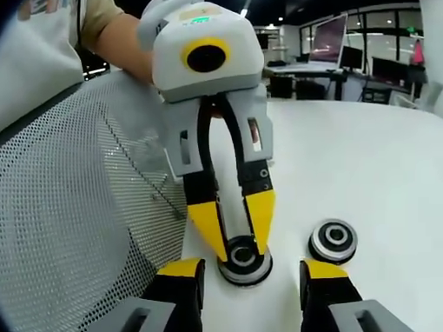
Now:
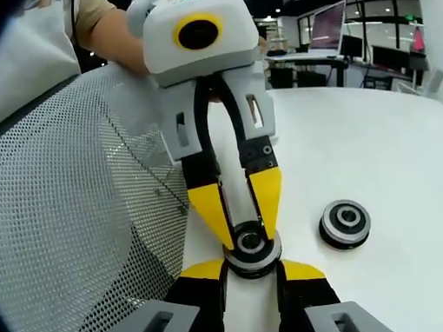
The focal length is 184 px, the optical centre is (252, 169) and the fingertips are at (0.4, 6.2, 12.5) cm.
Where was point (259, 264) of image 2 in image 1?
[249, 276]
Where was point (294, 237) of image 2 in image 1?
[284, 252]
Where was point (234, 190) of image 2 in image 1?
[230, 205]
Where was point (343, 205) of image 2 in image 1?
[332, 224]
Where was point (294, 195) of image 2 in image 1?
[286, 213]
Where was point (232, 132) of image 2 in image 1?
[232, 150]
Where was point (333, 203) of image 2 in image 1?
[323, 222]
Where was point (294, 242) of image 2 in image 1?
[283, 257]
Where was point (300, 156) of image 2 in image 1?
[295, 173]
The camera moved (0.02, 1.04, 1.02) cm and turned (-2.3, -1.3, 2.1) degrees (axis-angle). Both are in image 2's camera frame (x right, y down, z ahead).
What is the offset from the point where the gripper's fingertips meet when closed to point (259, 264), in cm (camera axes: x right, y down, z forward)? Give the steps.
Same point in image 1: (249, 276)
Lens distortion: too large to triangulate
Depth ≈ 10.7 cm
Right of the camera ≈ 0.5 cm
Down from the camera ≈ 6.1 cm
Offset = (right, down, depth) - fingertips = (0.5, 6.1, 10.7) - (0.4, 6.2, 12.5) = (0.1, -0.1, -1.8) cm
Between the fingers? yes
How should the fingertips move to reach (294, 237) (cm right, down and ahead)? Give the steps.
Same point in image 1: (284, 252)
Lens distortion: small
Without the rotation = (284, 252) rotated by (2.3, 1.3, -2.1) degrees = (291, 242)
Disparity in y = 242 - 237 = 5 px, too small to triangulate
Depth ≈ 14.0 cm
Right of the camera ≈ 3.5 cm
Down from the camera ≈ 5.6 cm
Offset = (right, down, depth) - fingertips = (3.5, 5.6, 14.0) - (0.4, 6.2, 12.5) = (3.1, -0.6, 1.5) cm
Between the fingers? maybe
